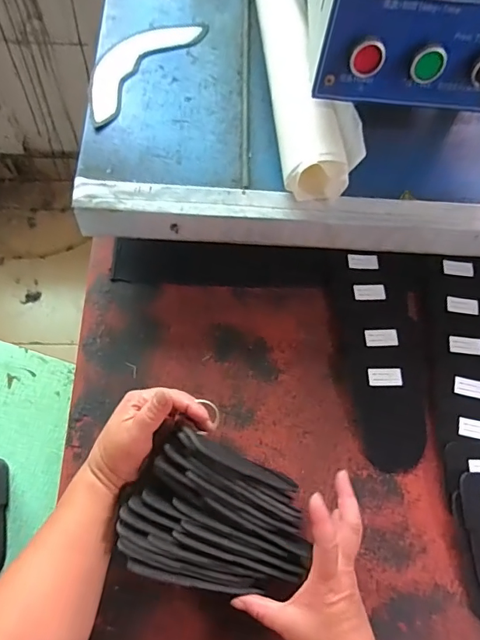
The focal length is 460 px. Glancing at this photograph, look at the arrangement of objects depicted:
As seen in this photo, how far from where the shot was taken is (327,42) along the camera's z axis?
0.42 metres

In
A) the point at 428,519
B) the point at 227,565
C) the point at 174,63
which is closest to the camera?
the point at 227,565

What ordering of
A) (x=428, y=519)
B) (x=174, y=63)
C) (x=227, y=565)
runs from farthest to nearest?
(x=174, y=63) > (x=428, y=519) > (x=227, y=565)

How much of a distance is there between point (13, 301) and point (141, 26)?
1.05m

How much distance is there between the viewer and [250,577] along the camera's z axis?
1.273 ft

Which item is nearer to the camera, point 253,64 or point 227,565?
point 227,565

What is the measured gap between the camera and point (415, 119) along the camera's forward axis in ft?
1.86

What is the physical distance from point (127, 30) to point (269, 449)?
0.53m

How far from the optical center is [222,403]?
52.8 centimetres

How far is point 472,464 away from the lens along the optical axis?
51.8 cm

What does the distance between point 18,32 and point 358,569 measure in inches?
53.85

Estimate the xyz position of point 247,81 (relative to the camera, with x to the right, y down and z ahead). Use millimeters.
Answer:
(7, -276, 562)

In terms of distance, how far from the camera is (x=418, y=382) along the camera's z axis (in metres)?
0.56

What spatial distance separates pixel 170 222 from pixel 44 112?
3.694 ft

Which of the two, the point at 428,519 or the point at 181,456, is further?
the point at 428,519

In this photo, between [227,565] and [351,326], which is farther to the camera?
[351,326]

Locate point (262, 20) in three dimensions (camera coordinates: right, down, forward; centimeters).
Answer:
(2.4, -34.0, 55.9)

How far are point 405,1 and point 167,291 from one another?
1.187 feet

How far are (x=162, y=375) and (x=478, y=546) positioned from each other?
0.39 metres

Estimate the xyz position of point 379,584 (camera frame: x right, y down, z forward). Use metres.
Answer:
(0.146, 0.279, 0.465)

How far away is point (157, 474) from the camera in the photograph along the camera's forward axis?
40.1 centimetres

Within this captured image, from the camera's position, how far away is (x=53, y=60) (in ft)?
4.04

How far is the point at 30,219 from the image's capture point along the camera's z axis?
4.980ft
